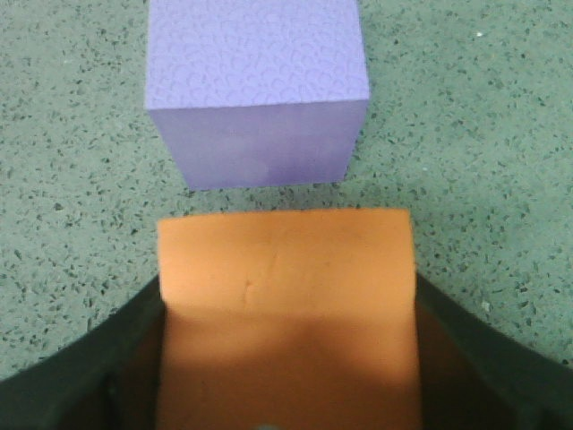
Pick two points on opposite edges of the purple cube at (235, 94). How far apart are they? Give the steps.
Real size ≈ 5.9 cm
Edge pixels: (146, 94), (369, 94)
Size in the image = 369 - 146 = 223 px
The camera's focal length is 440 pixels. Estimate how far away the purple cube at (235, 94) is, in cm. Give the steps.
Depth = focal length × real size / size in the image = 440 × 5.9 / 223 = 11.6 cm
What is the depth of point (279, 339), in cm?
9.3
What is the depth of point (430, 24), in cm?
19.9
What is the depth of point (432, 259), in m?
0.162
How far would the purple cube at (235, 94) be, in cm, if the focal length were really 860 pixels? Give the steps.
Depth = focal length × real size / size in the image = 860 × 5.9 / 223 = 22.8 cm
